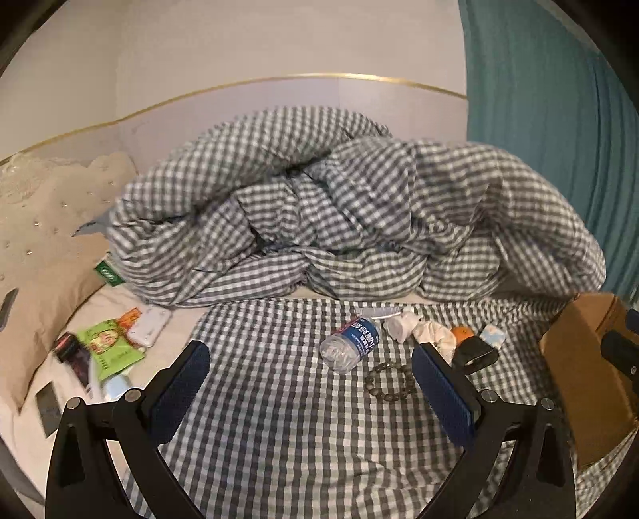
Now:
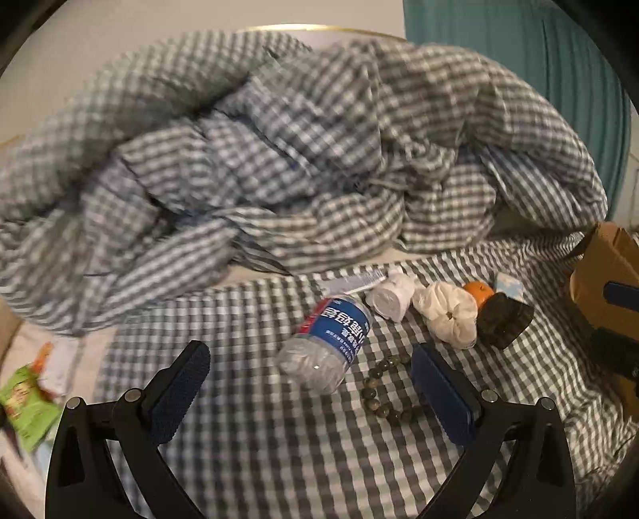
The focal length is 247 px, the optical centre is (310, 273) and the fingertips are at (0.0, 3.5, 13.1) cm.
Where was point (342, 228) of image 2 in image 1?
[378, 274]
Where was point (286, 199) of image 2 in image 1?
[344, 248]
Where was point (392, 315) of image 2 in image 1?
[397, 337]
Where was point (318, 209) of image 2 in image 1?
[364, 258]
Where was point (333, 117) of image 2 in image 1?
[381, 201]
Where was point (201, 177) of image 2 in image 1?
[290, 223]
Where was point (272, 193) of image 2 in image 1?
[335, 243]
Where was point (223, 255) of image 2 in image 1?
[296, 278]
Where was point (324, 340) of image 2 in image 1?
[349, 339]
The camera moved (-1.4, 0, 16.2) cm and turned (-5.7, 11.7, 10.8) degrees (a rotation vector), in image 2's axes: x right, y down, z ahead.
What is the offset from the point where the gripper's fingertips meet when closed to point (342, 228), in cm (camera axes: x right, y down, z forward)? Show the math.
Match in image 1: (378, 274)
Lens distortion: too large to triangulate
Estimated depth ≈ 32.9 cm
Right of the camera ≈ 4.4 cm
Down from the camera ≈ -6.1 cm
From the fingertips = (right, down, depth) − fingertips = (4.4, -6.1, 32.9) − (0.0, 3.5, 13.1) = (4.4, -9.6, 19.8) cm
If I closed now, would that point be between the fingertips? no
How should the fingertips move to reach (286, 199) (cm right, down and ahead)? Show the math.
Match in image 1: (344, 248)
Lens distortion: too large to triangulate
Estimated depth ≈ 31.7 cm
Right of the camera ≈ -3.2 cm
Down from the camera ≈ -9.8 cm
From the fingertips = (right, down, depth) − fingertips = (-3.2, -9.8, 31.7) − (0.0, 3.5, 13.1) = (-3.2, -13.3, 18.6) cm
If I closed now, would that point be between the fingertips? no
